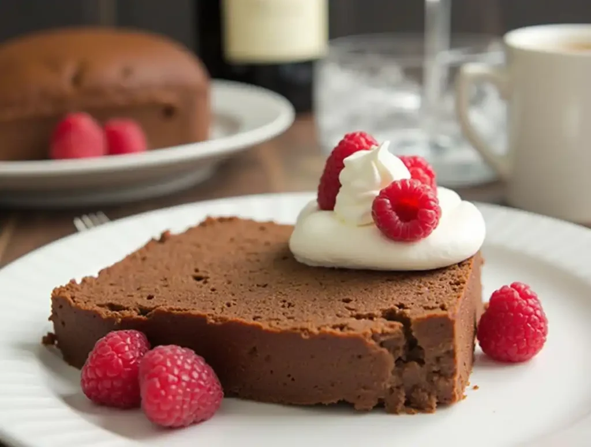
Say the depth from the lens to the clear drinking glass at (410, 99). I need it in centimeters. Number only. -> 61.9
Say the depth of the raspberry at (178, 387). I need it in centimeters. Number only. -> 36.8
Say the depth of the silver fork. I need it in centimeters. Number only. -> 52.6
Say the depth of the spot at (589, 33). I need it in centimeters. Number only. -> 54.5
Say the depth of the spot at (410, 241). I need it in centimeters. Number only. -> 40.2
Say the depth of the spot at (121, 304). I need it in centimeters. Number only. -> 40.5
